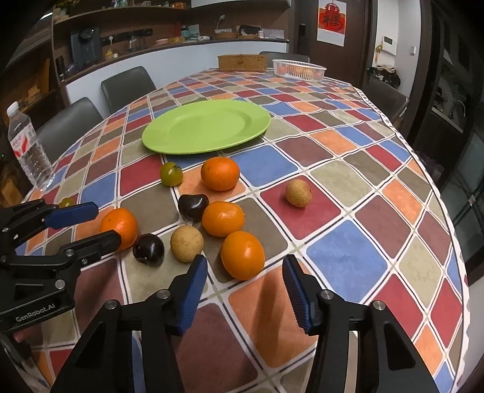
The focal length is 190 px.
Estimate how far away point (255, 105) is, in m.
0.33
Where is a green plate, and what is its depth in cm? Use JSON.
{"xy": [204, 126], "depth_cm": 30.0}
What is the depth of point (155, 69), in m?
1.00
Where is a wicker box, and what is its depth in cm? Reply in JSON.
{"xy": [256, 63], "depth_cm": 73.7}
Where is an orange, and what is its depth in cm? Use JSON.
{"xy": [242, 255], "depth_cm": 12.6}
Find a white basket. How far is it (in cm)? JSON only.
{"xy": [286, 68], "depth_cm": 64.5}
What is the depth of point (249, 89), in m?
0.49
